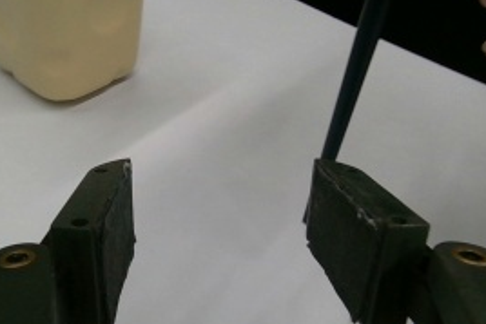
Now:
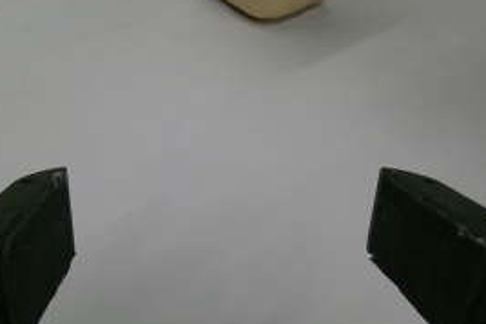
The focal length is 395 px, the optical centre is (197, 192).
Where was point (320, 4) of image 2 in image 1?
[128, 76]
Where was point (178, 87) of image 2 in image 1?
out of view
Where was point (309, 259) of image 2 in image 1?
out of view
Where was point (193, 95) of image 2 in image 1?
out of view
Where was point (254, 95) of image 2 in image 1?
[35, 204]
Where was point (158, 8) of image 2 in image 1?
out of view
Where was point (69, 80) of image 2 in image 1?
out of view
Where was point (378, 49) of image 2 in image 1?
[187, 128]
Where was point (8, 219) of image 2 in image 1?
on the gripper
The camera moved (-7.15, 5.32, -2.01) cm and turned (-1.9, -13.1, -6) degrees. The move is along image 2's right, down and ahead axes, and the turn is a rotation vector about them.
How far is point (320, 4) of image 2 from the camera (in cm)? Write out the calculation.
In image 1: (128, 76)
Lens distortion: small
Corrected for the turn = (128, 76) rotated by (1.9, 13.1, 6) degrees = (232, 61)
Shift in x = 232 − 320 = -88 px
Pixels from centre = 232 − 197 = 35 px
Depth = (focal length × move right − pixels from centre × move ahead) ÷ shift = (395 × (-7.15) − 35 × (-2.01)) ÷ (-88) = (-2824.25 − (-70.35)) ÷ (-88) = -2753.9 ÷ (-88) = 31.3 cm
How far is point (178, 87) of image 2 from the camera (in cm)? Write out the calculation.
In image 1: out of view, so can't triangulate
Estimated depth ≈ 24.3 cm
